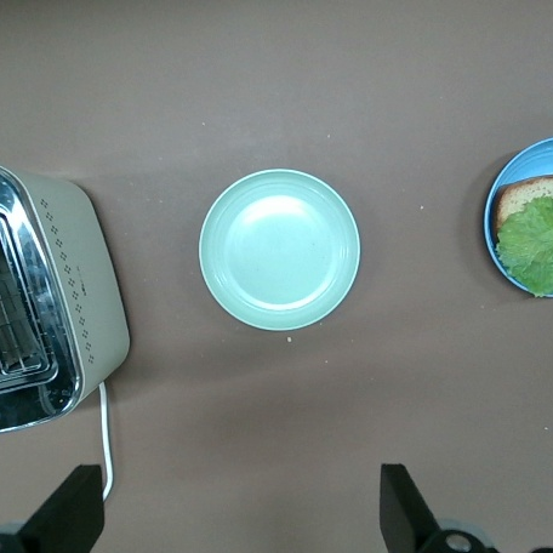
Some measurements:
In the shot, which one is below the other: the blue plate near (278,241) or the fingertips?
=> the fingertips
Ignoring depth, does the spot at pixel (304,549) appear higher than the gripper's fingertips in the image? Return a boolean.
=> false
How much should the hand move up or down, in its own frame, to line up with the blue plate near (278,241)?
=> up 92 millimeters
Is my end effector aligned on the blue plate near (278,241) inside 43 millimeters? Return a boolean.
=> false
